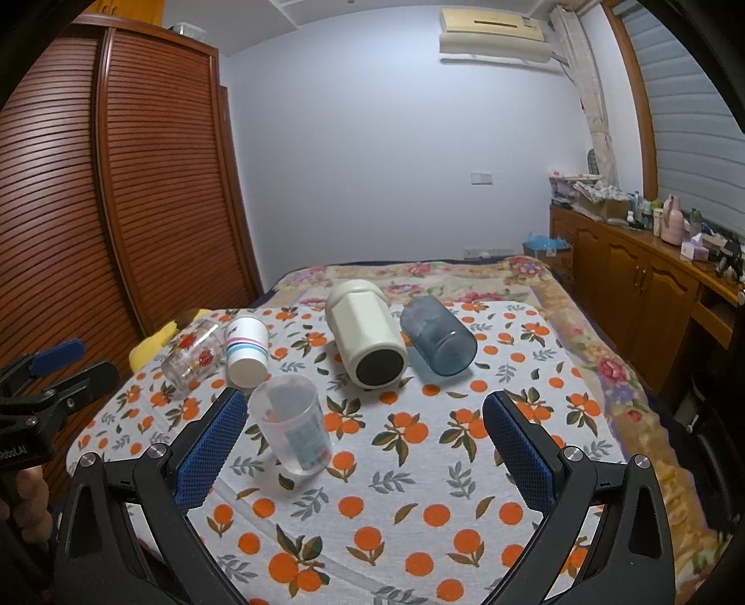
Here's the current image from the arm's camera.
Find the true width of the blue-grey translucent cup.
61 mm
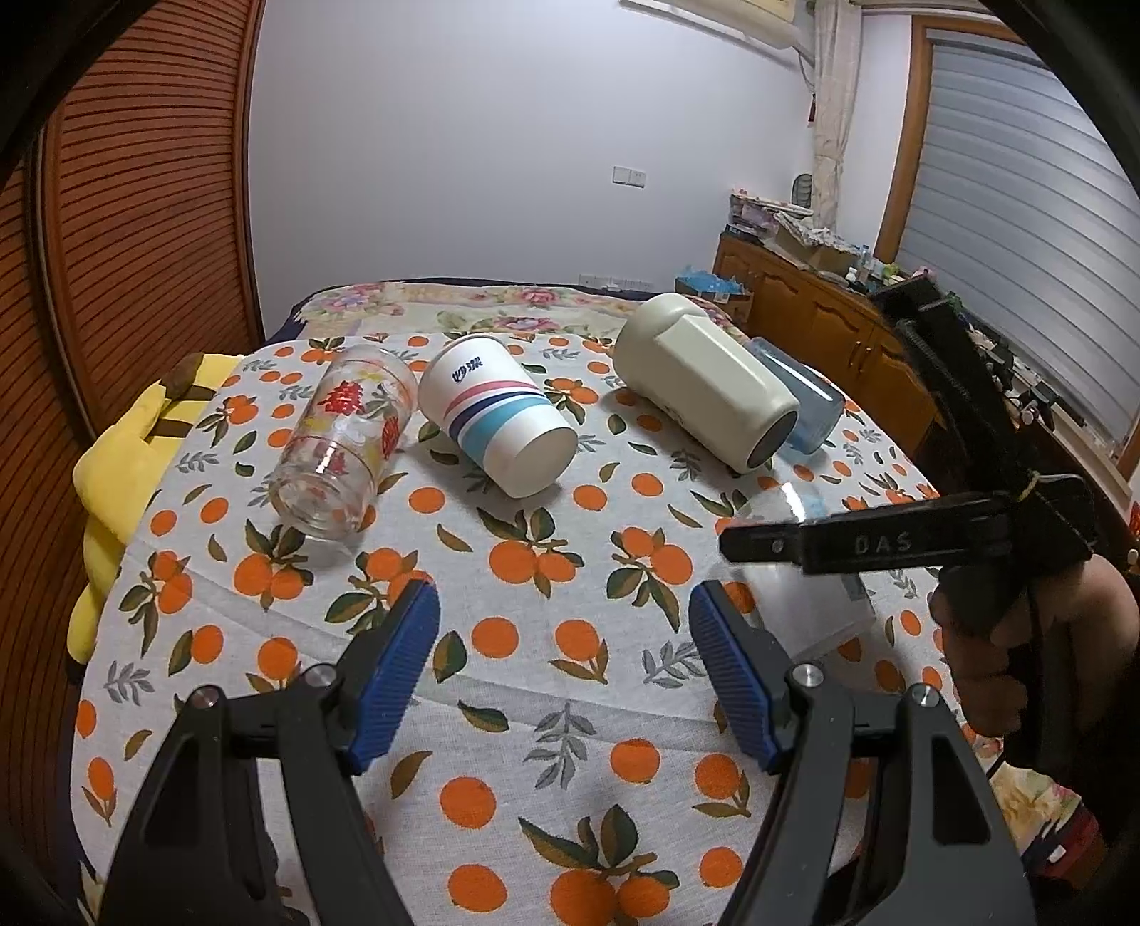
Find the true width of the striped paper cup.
55 mm
